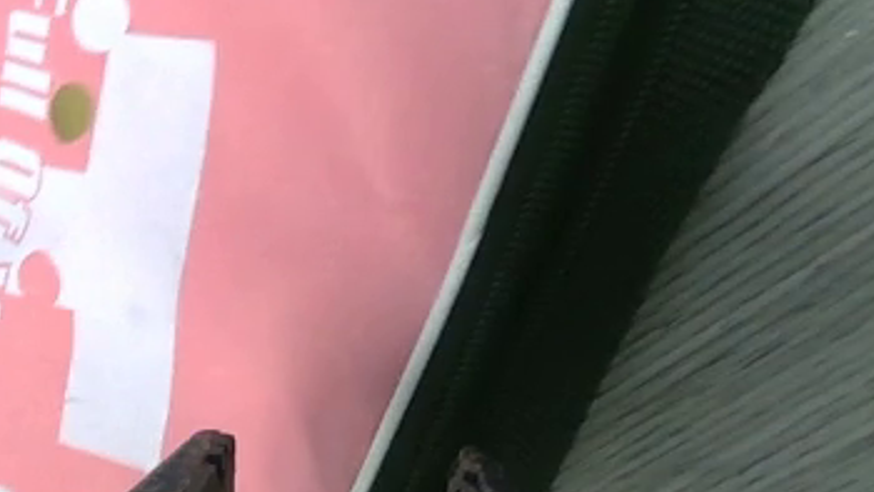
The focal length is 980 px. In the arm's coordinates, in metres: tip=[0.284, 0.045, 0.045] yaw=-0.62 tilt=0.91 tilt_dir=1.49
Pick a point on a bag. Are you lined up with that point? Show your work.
Bag: at (303, 88)
Where the gripper would land if lowered vertically: (397, 444)
Error right in the image ≈ -0.019 m
Error up in the image ≈ 0.060 m
Image right, in the arm's axes = (cos(yaw), sin(yaw)) = (cos(-0.62), sin(-0.62)) = (0.814, -0.581)
Image up, in the arm's axes = (-sin(yaw), cos(yaw)) = (0.581, 0.814)
Move = error right × image right + error up × image up = -0.019 × (0.814, -0.581) + 0.060 × (0.581, 0.814) = (0.019, 0.060) m
Goal = tip + move = (0.284, 0.045) + (0.019, 0.060) = (0.303, 0.105) m
Length of the move = √(0.019² + 0.060²) = 0.063 m
Lined up (within 0.02 m)? 0.063 ≥ 0.02, so no
